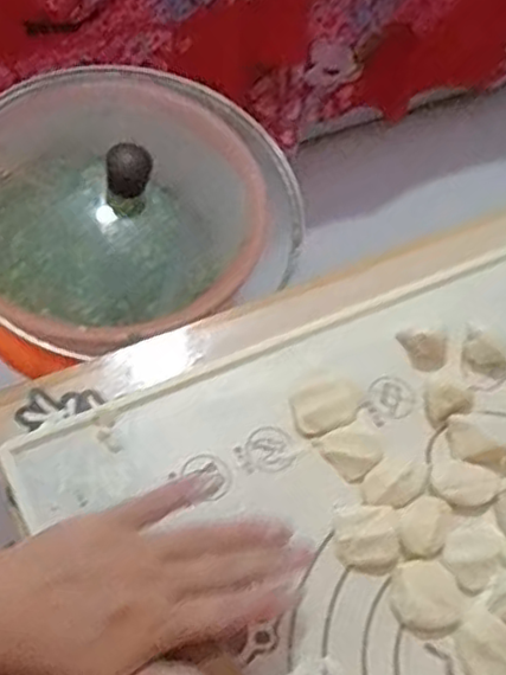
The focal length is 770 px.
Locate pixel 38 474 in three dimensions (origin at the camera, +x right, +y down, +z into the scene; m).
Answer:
(-0.125, 0.080, 0.434)

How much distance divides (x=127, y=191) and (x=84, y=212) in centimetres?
10.2

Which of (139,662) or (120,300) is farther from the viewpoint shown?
(120,300)

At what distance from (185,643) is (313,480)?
13.5 cm

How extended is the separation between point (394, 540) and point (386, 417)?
3.29 inches

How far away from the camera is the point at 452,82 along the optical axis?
1371mm

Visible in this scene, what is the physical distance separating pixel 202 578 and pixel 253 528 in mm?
38

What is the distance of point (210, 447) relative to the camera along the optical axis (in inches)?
18.09

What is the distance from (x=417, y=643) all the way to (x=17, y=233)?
1.706ft

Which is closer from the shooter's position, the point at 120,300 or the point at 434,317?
the point at 434,317

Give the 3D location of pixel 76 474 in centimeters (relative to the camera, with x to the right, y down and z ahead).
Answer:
(-10.4, 8.1, 43.9)

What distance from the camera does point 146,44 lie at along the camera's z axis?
98.7 centimetres

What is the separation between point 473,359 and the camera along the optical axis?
1.704 feet

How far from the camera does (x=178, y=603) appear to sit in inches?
14.01

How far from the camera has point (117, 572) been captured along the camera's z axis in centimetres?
35.3

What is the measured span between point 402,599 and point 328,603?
41 mm

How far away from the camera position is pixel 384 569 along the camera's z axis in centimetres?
43.2

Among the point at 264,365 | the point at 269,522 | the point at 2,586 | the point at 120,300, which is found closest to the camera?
the point at 2,586

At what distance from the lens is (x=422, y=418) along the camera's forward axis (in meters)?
0.494

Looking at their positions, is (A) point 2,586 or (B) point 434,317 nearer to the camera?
(A) point 2,586

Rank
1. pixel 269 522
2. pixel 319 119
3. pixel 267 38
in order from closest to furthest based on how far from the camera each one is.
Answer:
1. pixel 269 522
2. pixel 267 38
3. pixel 319 119

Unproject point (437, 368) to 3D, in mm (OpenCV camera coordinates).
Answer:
(119, 22, 516)

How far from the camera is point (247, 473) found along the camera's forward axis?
45.5cm
